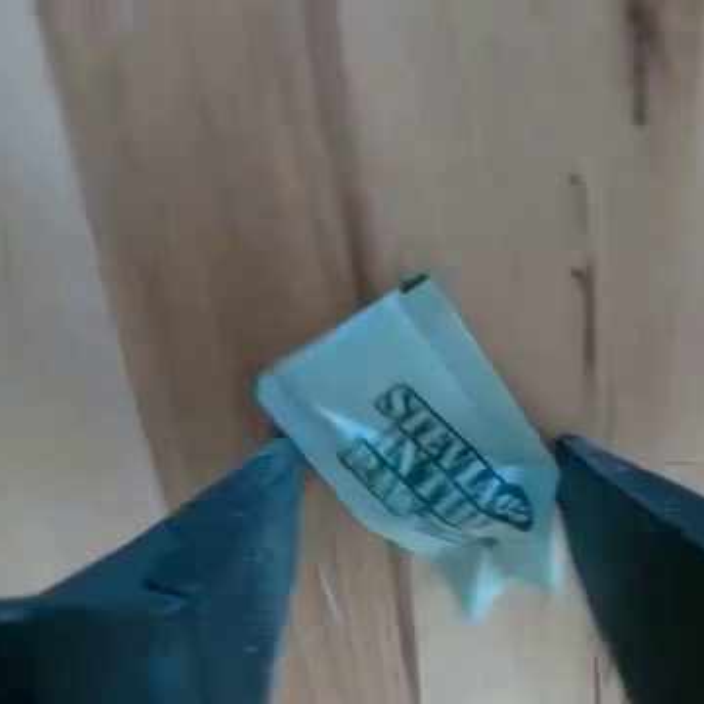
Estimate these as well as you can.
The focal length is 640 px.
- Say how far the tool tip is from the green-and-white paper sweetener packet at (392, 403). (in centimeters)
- Approximately 2.1 cm.
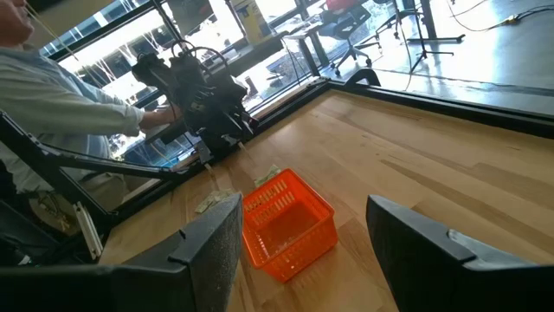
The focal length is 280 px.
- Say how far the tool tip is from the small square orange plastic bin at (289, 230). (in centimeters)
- Approximately 32.4 cm.
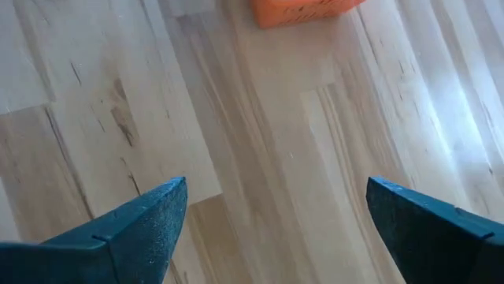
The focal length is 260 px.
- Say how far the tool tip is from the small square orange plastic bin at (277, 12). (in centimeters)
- Approximately 15.2 cm.
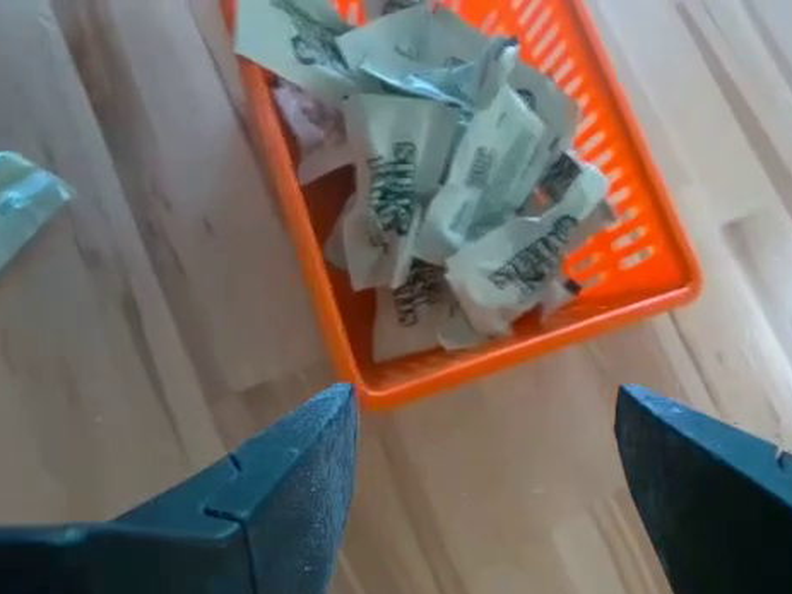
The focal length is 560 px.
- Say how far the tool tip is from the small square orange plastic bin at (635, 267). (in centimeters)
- Approximately 9.9 cm.
